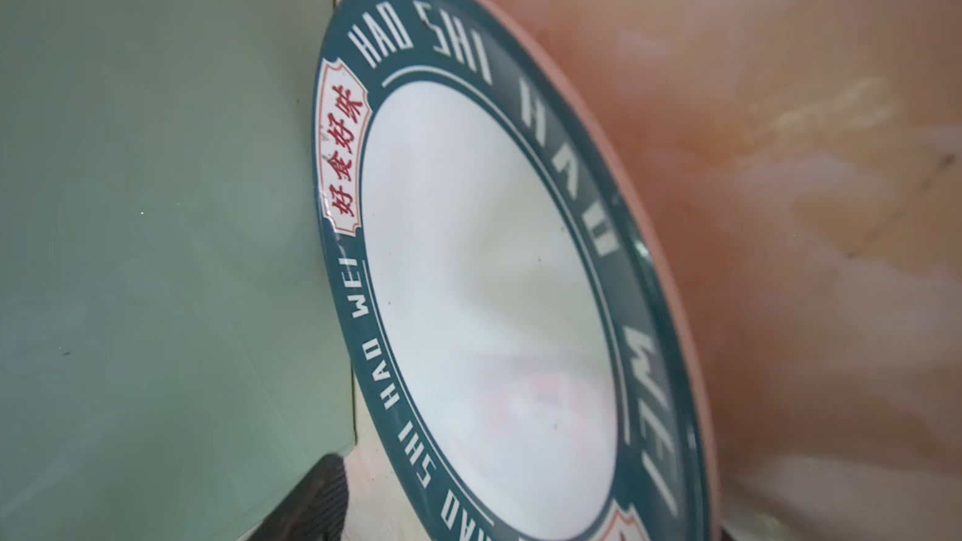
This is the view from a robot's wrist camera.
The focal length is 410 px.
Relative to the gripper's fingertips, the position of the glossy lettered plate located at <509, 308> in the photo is higher.
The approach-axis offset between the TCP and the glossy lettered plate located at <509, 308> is 3cm.
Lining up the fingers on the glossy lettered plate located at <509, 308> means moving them 1cm right and 2cm up.
